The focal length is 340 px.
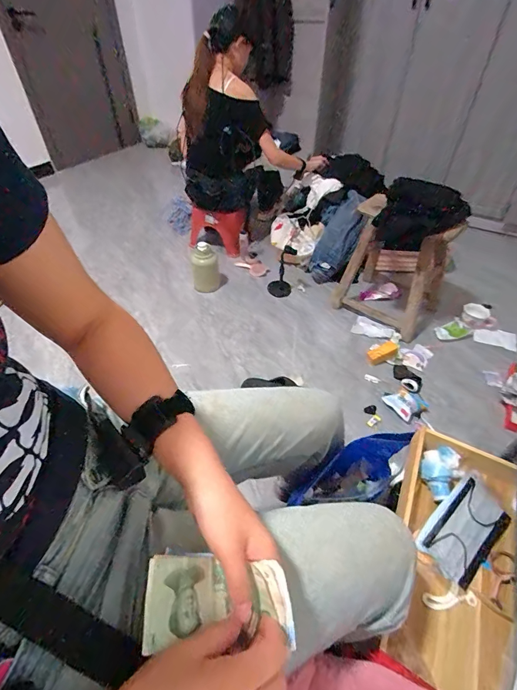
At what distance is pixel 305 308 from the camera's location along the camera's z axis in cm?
154.2

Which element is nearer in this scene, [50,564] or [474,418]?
[50,564]

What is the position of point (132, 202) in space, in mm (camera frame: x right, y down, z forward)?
(-781, -883, 2138)

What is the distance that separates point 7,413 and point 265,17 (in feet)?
9.245

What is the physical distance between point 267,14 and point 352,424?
253.1 centimetres

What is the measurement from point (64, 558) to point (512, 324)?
2.187 meters

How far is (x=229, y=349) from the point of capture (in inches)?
52.41

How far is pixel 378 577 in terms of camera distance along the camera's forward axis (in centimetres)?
38.6

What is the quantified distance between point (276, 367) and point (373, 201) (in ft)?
2.290

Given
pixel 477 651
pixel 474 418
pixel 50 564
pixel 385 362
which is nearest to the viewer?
pixel 50 564

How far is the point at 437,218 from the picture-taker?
1.306 m

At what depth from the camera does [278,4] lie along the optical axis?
2.004 meters

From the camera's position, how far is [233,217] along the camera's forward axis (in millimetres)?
1766

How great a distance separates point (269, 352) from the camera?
51.92 inches

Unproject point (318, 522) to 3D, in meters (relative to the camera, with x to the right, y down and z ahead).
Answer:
(0.074, 0.217, 0.421)

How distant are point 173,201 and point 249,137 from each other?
33.42 inches

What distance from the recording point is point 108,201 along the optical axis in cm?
211.4

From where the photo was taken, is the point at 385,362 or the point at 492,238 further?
the point at 492,238

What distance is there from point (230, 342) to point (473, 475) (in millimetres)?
908

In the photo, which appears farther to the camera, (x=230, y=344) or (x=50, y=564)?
(x=230, y=344)

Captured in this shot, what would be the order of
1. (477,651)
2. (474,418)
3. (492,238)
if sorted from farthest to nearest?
(492,238), (474,418), (477,651)

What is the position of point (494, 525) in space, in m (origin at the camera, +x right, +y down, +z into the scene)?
(0.428, 0.326, 0.624)

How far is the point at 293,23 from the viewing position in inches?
78.57
